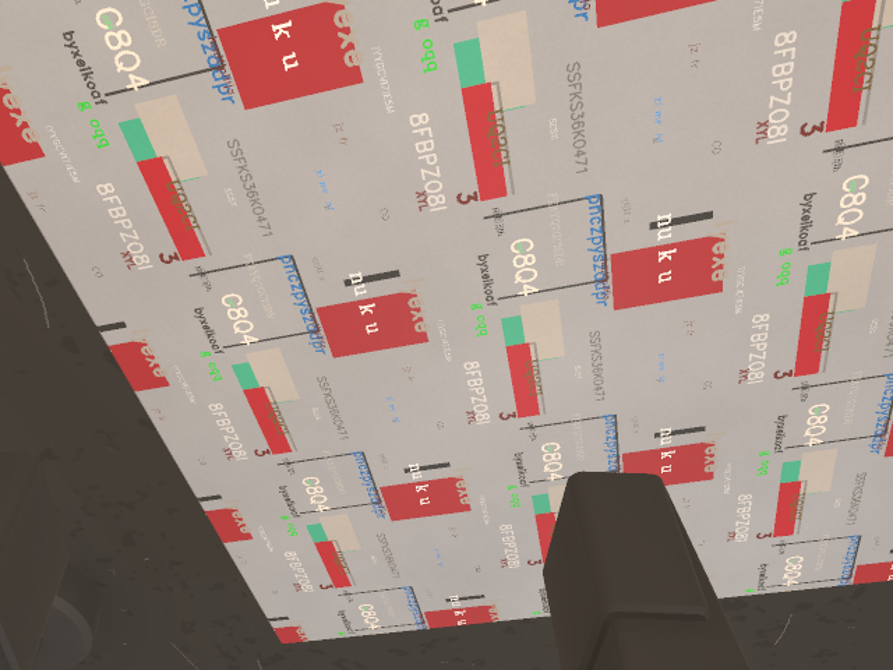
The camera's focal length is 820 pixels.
The approach-axis offset between the TCP and the box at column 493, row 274 is 96 mm.
The approach-axis offset between the TCP and the spot at column 143, row 60 is 94 mm.
The approach-axis offset between the TCP and the spot at column 889, row 599 is 160 mm.
The approach-axis offset between the TCP and the spot at column 117, row 658 is 164 mm.
To reach the spot at column 889, row 599, the hand has to go right.
Centering the tool tip on the box calls for a sideways translation of 35 mm to the right.
The left/right displacement of the spot at column 117, row 658 relative to the tool tip is 115 mm to the left.
